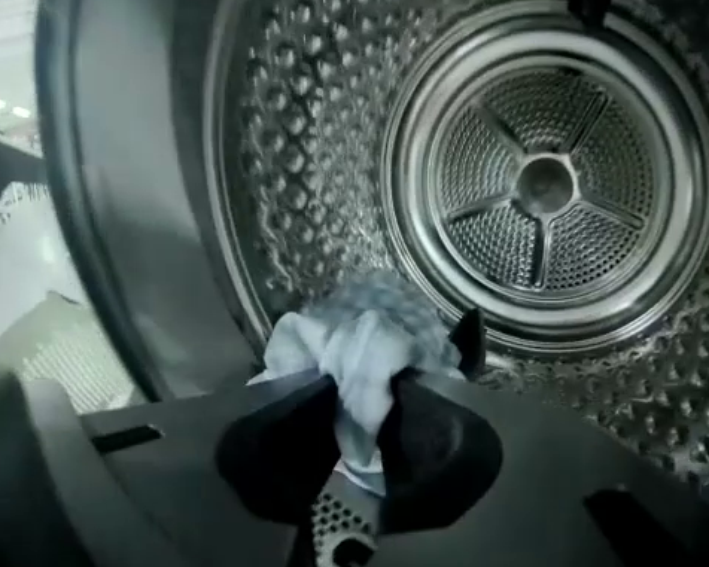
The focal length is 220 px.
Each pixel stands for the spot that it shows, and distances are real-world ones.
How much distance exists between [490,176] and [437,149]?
0.107m

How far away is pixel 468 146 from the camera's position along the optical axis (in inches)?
12.43

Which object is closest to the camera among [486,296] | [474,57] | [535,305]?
[474,57]

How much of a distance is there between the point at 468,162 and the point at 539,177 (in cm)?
12.3

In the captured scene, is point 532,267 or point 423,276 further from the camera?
point 423,276

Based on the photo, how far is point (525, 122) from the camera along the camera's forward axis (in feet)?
0.808

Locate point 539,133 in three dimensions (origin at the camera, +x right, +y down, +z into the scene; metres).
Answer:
(0.290, -0.228, 0.240)

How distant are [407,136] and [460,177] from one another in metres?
0.122

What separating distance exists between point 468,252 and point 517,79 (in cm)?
31.5

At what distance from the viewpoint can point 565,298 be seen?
0.974 feet

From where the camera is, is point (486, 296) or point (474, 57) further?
point (486, 296)

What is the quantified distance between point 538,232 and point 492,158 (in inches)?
5.87

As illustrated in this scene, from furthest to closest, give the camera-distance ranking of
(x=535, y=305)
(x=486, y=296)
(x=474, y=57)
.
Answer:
(x=486, y=296) → (x=535, y=305) → (x=474, y=57)

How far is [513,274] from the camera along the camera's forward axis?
0.354 m

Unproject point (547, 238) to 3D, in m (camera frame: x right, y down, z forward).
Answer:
(0.322, -0.067, 0.298)

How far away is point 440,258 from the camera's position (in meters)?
0.421

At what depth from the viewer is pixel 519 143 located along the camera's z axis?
0.266m

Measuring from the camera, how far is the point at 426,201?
0.397 meters

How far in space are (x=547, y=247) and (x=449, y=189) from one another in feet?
0.663

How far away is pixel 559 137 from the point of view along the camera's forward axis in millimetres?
224

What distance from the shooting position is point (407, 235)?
0.426m

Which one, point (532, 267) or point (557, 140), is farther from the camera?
point (532, 267)

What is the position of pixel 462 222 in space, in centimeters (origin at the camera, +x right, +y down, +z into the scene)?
(20.0, -11.1, 38.0)
